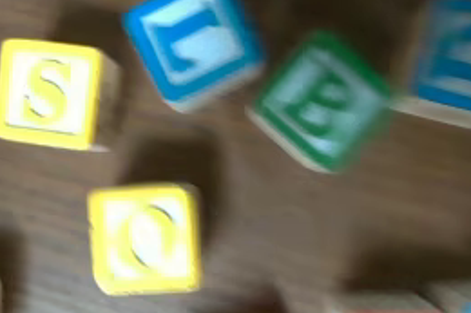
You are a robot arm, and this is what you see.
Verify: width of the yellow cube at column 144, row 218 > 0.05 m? no
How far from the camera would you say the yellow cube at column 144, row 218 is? The yellow cube at column 144, row 218 sits 17.2 cm from the camera.
